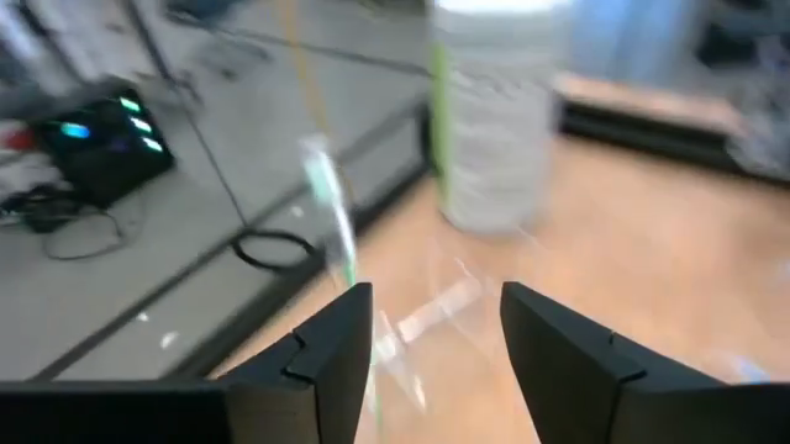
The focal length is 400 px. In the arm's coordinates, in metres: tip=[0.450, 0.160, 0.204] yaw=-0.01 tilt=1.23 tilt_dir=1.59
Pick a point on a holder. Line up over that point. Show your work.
Holder: pixel (495, 117)
Spot straight below the gripper: below the image
Error right in the image ≈ 0.062 m
Error up in the image ≈ 0.226 m
Image right, in the arm's axes = (cos(yaw), sin(yaw)) = (cos(-0.01), sin(-0.01)) = (1.000, -0.010)
Image up, in the arm's axes = (-sin(yaw), cos(yaw)) = (0.010, 1.000)
Move = error right · image right + error up · image up = 0.062 · (1.000, -0.010) + 0.226 · (0.010, 1.000) = (0.064, 0.225) m
Target = tip + move = (0.450, 0.160) + (0.064, 0.225) = (0.514, 0.385) m
Length of the move = √(0.064² + 0.225²) = 0.234 m
Lined up already (within 0.02 m)? 0.234 ≥ 0.02, so no
